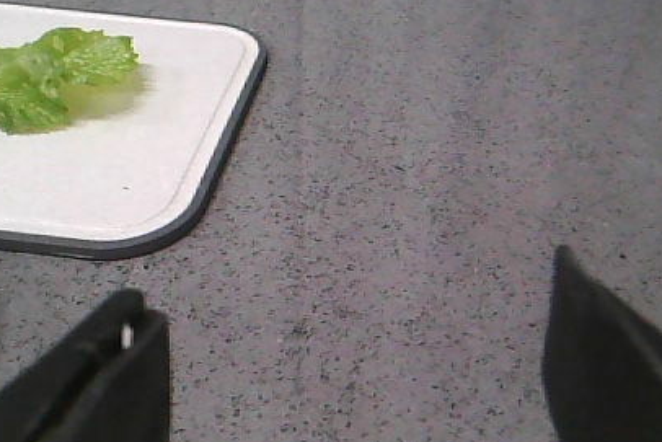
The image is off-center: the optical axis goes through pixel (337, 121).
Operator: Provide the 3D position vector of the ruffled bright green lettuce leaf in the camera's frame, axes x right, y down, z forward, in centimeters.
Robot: (-19.3, -1.8, 47.2)
